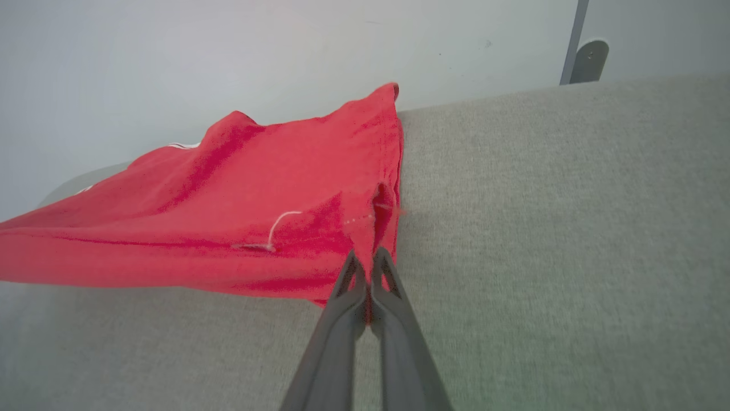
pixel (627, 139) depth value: 8.0 inches
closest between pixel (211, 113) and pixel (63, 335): pixel (63, 335)
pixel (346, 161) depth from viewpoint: 10.1 inches
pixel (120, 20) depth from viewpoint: 16.6 inches
